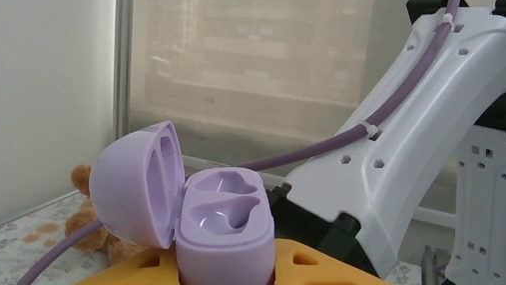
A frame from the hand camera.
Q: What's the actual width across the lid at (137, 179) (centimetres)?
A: ~2.2 centimetres
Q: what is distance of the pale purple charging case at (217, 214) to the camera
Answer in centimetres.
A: ~8.4 centimetres
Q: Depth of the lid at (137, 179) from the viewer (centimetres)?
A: ~7.7 centimetres
